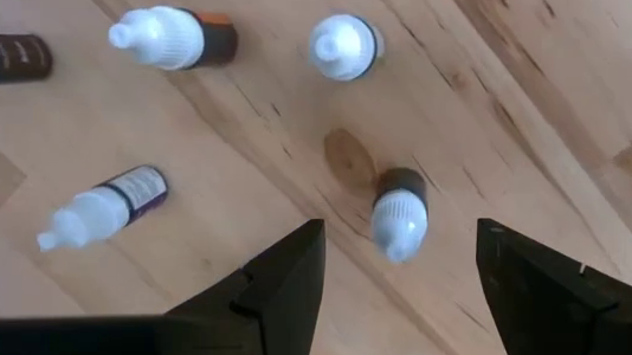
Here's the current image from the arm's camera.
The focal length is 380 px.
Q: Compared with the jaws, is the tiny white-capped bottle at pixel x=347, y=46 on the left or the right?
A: left
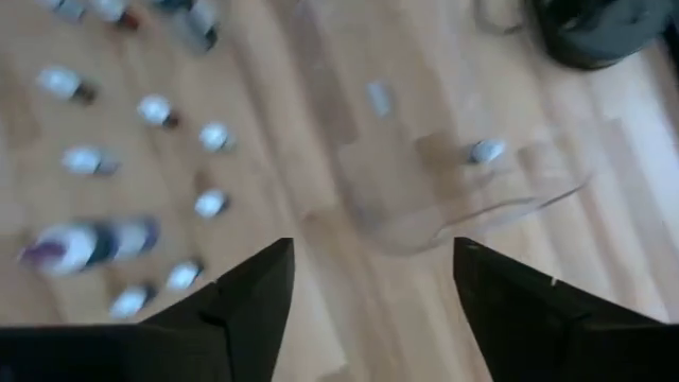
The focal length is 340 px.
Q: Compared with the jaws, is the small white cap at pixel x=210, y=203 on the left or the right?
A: left
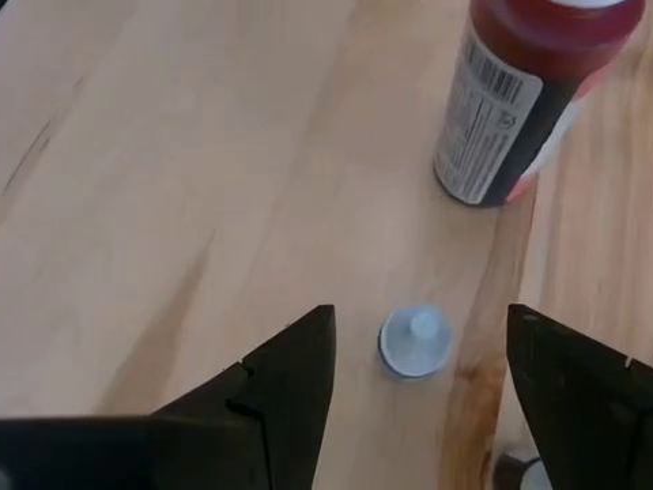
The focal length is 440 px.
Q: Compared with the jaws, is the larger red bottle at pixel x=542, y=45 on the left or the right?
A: right
